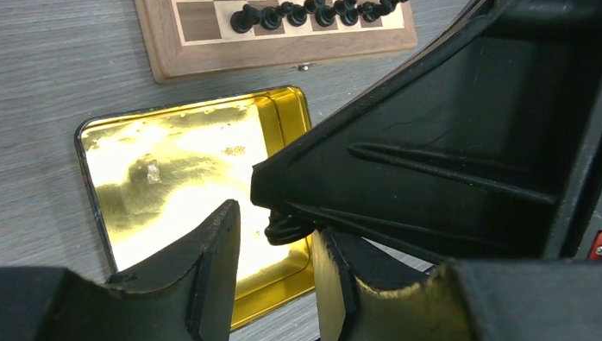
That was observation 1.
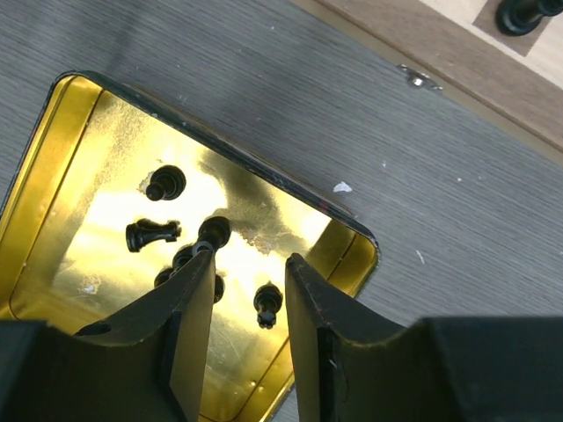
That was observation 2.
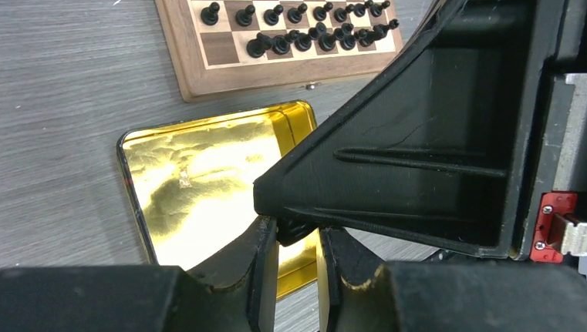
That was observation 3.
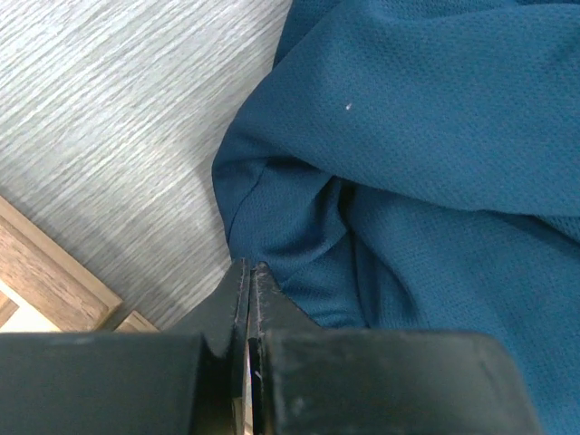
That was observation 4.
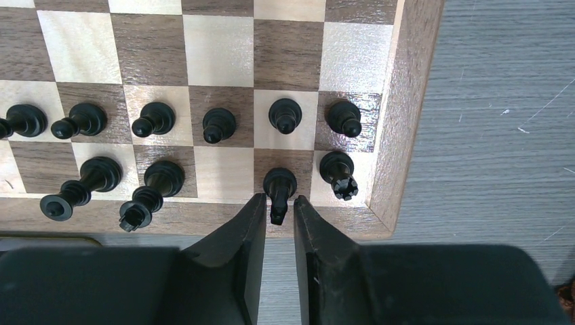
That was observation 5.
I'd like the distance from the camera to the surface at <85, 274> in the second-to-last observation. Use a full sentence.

The distance between the lens and the surface at <85, 274> in the second-to-last observation is 165 mm.

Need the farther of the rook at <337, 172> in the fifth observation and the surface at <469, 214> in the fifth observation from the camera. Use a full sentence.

From the camera's viewpoint, the farther of the rook at <337, 172> in the fifth observation and the surface at <469, 214> in the fifth observation is the surface at <469, 214> in the fifth observation.

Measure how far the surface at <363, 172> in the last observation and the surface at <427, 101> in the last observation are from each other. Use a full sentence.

Measured point to point, the surface at <363, 172> in the last observation and the surface at <427, 101> in the last observation are 58 mm apart.

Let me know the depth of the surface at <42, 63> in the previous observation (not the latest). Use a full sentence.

Relative to the camera, the surface at <42, 63> in the previous observation (not the latest) sits at a depth of 178 mm.

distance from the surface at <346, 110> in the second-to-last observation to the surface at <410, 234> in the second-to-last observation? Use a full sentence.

The surface at <410, 234> in the second-to-last observation lies at a distance from the surface at <346, 110> in the second-to-last observation of about 51 mm.

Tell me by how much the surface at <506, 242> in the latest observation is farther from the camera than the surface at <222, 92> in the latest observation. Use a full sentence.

Along the optical axis, the surface at <506, 242> in the latest observation is offset behind the surface at <222, 92> in the latest observation by 67 mm.

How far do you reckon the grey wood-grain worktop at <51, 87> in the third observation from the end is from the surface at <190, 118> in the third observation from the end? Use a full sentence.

The surface at <190, 118> in the third observation from the end lies at a distance from the grey wood-grain worktop at <51, 87> in the third observation from the end of about 108 mm.

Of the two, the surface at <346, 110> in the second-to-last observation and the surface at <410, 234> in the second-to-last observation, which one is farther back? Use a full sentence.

Comparing the surface at <346, 110> in the second-to-last observation with the surface at <410, 234> in the second-to-last observation, the object at greater depth is the surface at <410, 234> in the second-to-last observation.

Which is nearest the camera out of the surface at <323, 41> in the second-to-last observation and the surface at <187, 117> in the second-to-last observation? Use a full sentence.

Between the surface at <323, 41> in the second-to-last observation and the surface at <187, 117> in the second-to-last observation, the lens is nearest to the surface at <323, 41> in the second-to-last observation.

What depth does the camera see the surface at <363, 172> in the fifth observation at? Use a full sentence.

Measured from the camera, the surface at <363, 172> in the fifth observation is 155 mm away.

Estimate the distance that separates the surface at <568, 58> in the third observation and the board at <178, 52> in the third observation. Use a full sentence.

The segment joining the surface at <568, 58> in the third observation and the board at <178, 52> in the third observation has a length of 281 mm.

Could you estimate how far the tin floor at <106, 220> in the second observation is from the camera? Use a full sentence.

The range from the camera to the tin floor at <106, 220> in the second observation is 224 mm.

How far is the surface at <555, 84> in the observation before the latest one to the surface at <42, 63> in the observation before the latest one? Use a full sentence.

A string stretched from the surface at <555, 84> in the observation before the latest one to the surface at <42, 63> in the observation before the latest one would measure 206 mm.

